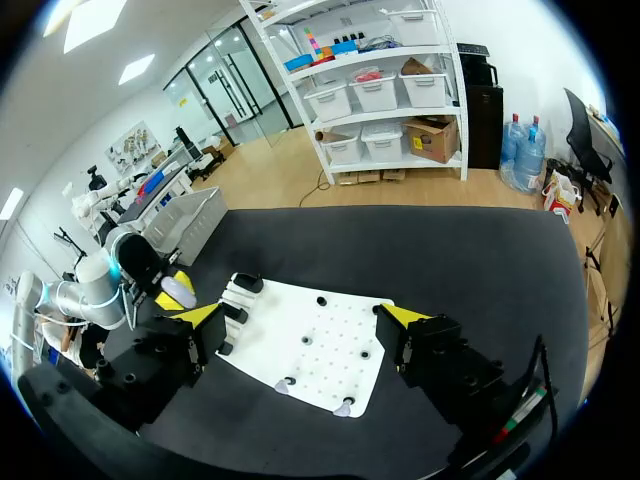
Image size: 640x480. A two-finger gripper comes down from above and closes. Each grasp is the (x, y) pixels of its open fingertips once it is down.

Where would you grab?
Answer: [[289, 364], [290, 407]]

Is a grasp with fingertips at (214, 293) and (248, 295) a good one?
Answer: No

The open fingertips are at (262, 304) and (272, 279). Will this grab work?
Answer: No

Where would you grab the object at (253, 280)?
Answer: [[241, 299], [257, 272]]

